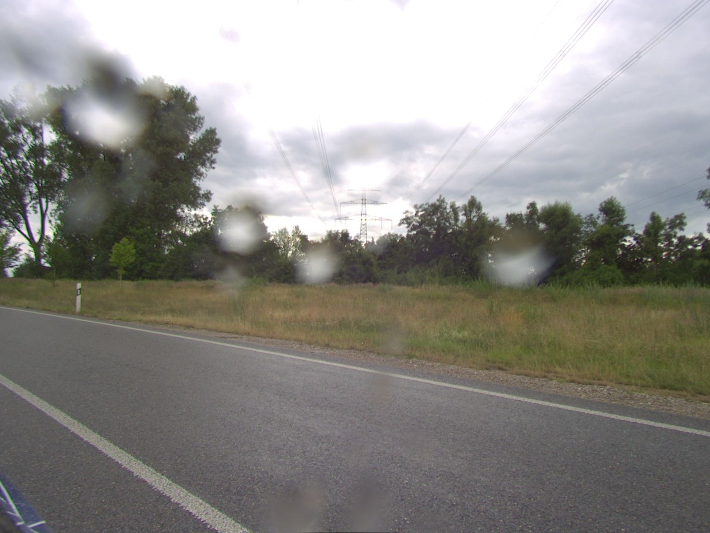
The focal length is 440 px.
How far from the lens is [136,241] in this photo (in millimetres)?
59349

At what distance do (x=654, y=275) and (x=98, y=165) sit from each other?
67446mm

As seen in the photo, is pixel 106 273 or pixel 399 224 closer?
pixel 399 224

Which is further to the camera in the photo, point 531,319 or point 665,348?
point 531,319

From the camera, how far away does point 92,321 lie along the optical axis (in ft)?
44.6

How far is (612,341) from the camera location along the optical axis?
8638 millimetres

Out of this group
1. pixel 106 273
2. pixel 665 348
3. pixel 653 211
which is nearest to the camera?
pixel 665 348

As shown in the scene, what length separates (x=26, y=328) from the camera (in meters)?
11.9

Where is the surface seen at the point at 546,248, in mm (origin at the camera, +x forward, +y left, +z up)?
(44982, -19338, 1725)

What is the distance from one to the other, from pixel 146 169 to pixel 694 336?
65.3 meters

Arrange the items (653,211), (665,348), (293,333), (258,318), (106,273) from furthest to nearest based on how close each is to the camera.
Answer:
(106,273)
(653,211)
(258,318)
(293,333)
(665,348)

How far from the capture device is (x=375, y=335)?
10941mm

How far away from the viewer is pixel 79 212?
218 feet

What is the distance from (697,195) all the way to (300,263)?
36402 millimetres

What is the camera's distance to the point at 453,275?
4309cm

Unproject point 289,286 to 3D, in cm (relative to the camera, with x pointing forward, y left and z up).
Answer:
(4051, 597, -177)

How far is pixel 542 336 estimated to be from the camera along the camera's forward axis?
10.3 meters

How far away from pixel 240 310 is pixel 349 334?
18.0ft

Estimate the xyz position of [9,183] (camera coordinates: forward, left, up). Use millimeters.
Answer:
(64623, 50676, 11823)

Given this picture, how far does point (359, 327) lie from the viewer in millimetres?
12336

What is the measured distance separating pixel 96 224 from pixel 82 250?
510cm

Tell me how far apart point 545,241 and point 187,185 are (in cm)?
4796

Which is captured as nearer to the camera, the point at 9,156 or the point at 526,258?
the point at 526,258
